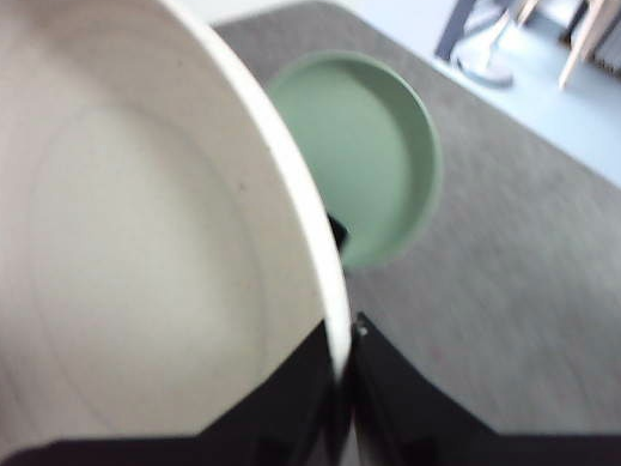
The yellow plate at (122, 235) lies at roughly 18.9 centimetres from the camera.
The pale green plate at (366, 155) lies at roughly 49.3 centimetres from the camera.
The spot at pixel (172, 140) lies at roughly 17.0 centimetres from the camera.
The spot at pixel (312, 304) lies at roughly 14.1 centimetres from the camera.
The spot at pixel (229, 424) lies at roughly 8.3 centimetres from the camera.
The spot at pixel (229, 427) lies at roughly 8.2 centimetres from the camera.
